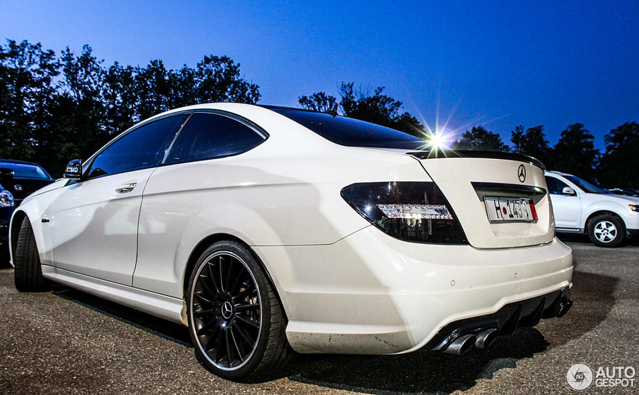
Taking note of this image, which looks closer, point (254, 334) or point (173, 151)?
point (254, 334)

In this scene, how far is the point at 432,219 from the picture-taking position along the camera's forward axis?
1878 mm

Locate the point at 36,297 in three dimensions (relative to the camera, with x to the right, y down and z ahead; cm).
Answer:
(-253, 89, 409)

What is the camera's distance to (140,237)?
283 cm

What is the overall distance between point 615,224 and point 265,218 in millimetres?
9111

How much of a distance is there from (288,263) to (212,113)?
1.29 meters

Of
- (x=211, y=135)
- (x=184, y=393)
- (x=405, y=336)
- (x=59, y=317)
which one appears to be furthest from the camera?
(x=59, y=317)

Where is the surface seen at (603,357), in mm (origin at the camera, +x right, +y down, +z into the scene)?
(1651, 926, 2660)

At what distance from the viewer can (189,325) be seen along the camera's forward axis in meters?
2.52

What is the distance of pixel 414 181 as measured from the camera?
1.91 metres

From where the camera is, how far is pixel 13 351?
2.70 metres

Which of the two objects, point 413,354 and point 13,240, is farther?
point 13,240

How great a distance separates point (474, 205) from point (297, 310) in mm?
904

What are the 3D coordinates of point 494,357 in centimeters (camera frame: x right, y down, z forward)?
(102, 92, 265)

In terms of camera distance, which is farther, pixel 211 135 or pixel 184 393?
pixel 211 135

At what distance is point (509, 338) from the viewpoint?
304 centimetres

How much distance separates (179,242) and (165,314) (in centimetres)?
46

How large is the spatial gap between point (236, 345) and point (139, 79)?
46.4 meters

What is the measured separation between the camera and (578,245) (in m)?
9.30

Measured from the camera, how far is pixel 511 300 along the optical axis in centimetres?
196

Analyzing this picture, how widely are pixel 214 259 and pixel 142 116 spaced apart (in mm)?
45820

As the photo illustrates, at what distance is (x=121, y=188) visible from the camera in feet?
9.94

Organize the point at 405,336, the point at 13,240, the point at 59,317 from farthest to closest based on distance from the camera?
the point at 13,240
the point at 59,317
the point at 405,336
